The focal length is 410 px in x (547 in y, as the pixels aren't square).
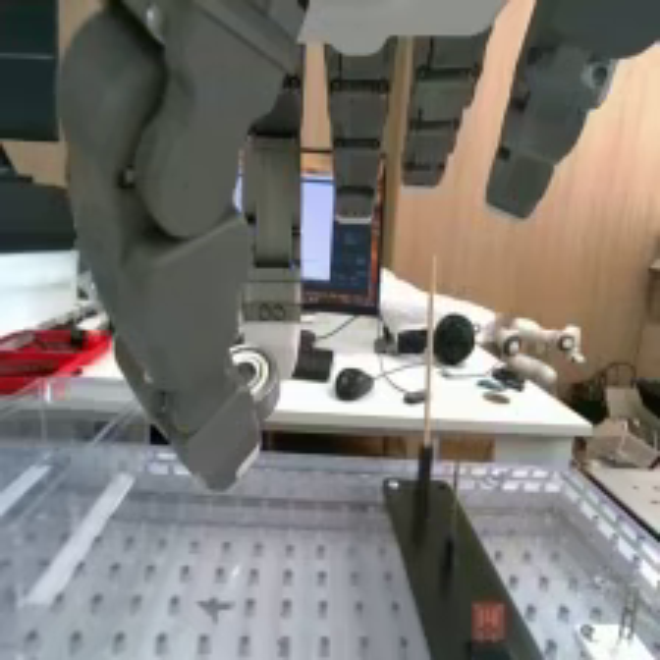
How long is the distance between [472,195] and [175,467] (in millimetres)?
2493

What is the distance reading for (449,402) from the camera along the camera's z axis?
82.7 cm

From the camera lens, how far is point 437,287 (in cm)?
256.6

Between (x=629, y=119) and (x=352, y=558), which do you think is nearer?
(x=352, y=558)

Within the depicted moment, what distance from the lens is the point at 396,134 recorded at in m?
2.56

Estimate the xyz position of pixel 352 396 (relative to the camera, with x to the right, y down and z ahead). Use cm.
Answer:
(3.5, 10.0, 78.9)

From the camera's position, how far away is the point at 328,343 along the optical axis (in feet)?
3.72

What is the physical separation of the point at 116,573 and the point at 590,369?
10.634ft

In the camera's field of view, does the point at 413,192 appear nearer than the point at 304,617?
No

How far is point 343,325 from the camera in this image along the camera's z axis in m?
1.31

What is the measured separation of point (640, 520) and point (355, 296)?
734mm

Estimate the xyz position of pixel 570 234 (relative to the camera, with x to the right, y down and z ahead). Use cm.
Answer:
(159.3, -48.0, 270.8)

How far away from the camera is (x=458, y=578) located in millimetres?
295

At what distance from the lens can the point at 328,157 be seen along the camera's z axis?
1054mm

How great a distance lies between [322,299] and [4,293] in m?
0.78

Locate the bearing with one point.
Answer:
[260,372]

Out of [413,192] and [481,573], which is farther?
[413,192]

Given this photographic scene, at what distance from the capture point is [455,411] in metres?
0.79
